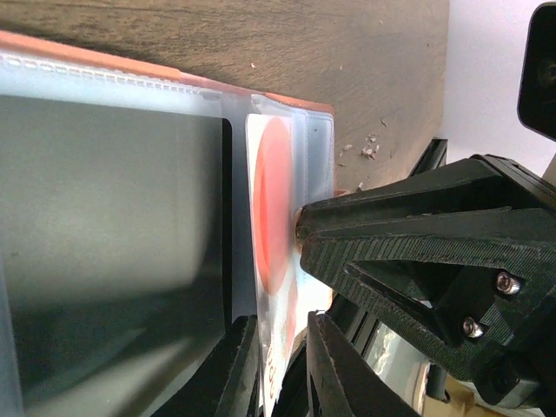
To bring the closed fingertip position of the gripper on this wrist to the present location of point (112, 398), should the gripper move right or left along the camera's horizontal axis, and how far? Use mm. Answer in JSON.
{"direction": "left", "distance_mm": 36}

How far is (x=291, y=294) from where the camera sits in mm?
126

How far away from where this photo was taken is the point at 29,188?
5.2cm

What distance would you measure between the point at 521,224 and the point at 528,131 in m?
0.56

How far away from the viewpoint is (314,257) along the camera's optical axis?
116 mm

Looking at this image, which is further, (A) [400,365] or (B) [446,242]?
(A) [400,365]

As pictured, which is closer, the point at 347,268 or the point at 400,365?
the point at 347,268

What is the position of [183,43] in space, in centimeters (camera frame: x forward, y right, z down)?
(8.8, -2.6, -4.4)

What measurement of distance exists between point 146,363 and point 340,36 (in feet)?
0.55

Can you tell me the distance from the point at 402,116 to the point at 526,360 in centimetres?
23.7

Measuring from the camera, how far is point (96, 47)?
0.226 feet

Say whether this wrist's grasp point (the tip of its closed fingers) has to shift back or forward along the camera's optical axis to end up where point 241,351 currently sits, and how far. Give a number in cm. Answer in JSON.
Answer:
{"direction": "back", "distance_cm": 1.9}

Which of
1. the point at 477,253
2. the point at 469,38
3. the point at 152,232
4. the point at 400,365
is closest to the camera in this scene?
the point at 152,232

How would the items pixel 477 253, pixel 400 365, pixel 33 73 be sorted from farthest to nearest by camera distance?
1. pixel 400 365
2. pixel 477 253
3. pixel 33 73

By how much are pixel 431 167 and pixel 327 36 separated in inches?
15.30

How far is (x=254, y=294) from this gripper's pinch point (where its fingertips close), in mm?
16

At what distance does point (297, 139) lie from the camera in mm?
125

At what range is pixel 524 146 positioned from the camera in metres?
0.55

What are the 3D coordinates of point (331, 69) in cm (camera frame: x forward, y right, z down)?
(16.7, 2.5, -7.0)

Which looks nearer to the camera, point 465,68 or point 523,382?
point 523,382

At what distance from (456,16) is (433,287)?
54.1 centimetres

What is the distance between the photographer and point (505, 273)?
106 mm

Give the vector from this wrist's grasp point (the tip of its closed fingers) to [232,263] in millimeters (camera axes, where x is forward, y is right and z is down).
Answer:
(3, -15, -20)

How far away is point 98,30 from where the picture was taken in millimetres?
69

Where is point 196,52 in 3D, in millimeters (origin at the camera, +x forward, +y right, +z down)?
(92, -23, -43)

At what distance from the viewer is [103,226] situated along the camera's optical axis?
63mm

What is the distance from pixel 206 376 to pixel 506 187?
127mm
